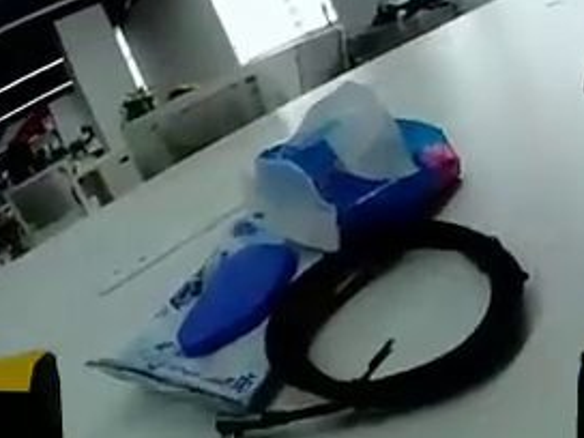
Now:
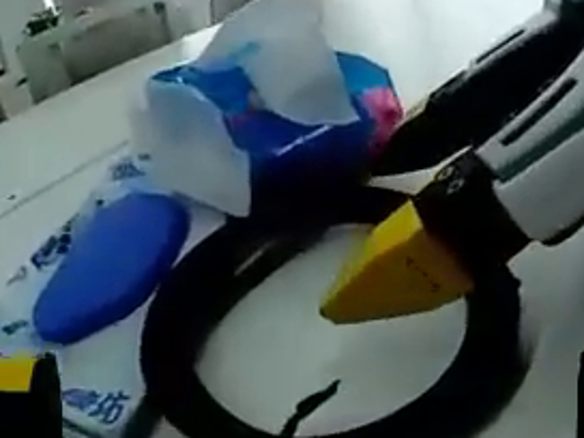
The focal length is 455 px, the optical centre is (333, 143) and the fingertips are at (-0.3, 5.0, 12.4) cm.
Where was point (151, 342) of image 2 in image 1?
[274, 337]
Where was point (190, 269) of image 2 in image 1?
[301, 288]
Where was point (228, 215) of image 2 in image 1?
[323, 252]
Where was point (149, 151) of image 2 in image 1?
[261, 211]
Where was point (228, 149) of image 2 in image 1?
[320, 203]
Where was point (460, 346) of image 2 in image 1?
[487, 309]
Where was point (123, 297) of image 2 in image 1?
[249, 315]
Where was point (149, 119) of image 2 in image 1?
[259, 186]
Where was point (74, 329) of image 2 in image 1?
[212, 341]
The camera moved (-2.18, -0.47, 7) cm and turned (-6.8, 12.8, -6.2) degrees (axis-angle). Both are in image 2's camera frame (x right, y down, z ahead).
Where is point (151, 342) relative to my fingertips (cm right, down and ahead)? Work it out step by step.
In image 1: (274, 337)
Lens distortion: too large to triangulate
Depth ≈ 14.6 cm
Right of the camera ≈ -6.7 cm
Down from the camera ≈ 7.3 cm
Offset = (right, down, depth) − fingertips = (-6.7, 7.3, 14.6) − (-0.3, 5.0, 12.4) = (-6.4, 2.3, 2.2) cm
Would closing now pinch that exact spot? no
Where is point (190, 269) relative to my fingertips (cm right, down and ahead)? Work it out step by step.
In image 1: (301, 288)
Lens distortion: significant, but it mostly cancels in the depth
Without the rotation = (301, 288) rotated by (6.8, -12.8, 6.2) degrees = (185, 226)
Shift in y = 226 − 269 = -43 px
Pixels from centre = 226 − 143 = 83 px
Depth = (focal length × move down − pixels from centre × move ahead) ÷ shift = (455 × (-0.47) − 83 × 7) ÷ (-43) = (-213.85 − 581) ÷ (-43) = -794.85 ÷ (-43) = 18.5 cm
Right of the camera ≈ -6.2 cm
Down from the camera ≈ 5.5 cm
Offset = (right, down, depth) − fingertips = (-6.2, 5.5, 18.5) − (-0.3, 5.0, 12.4) = (-5.9, 0.5, 6.1) cm
Would closing now pinch that exact spot? no
